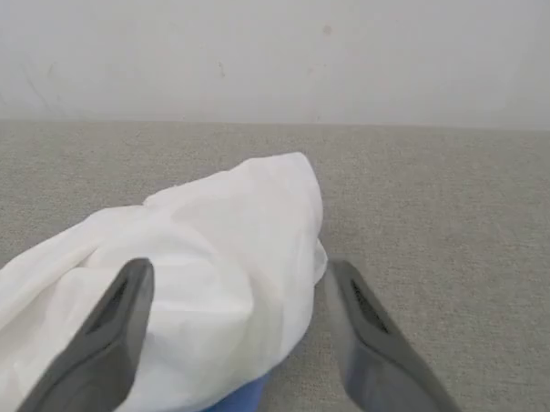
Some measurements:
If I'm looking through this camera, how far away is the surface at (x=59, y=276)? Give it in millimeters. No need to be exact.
around 211 mm

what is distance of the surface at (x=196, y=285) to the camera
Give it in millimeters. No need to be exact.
around 182 mm

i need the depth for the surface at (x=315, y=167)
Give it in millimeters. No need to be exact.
around 368 mm

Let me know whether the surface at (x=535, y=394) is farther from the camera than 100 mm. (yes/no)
yes

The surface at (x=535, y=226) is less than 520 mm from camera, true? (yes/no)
yes

